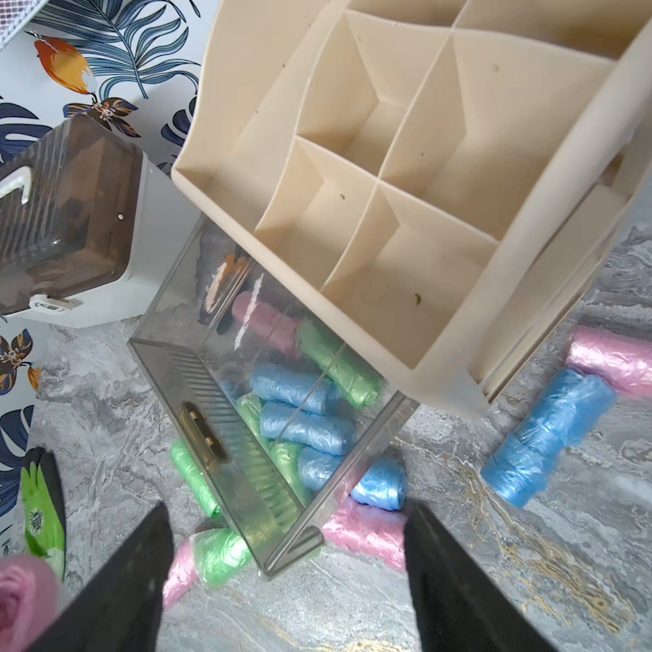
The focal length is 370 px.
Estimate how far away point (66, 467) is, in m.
0.63
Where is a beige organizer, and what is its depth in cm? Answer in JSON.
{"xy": [405, 170], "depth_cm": 15.1}
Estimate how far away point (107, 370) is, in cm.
63.9
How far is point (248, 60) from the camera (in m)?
0.23
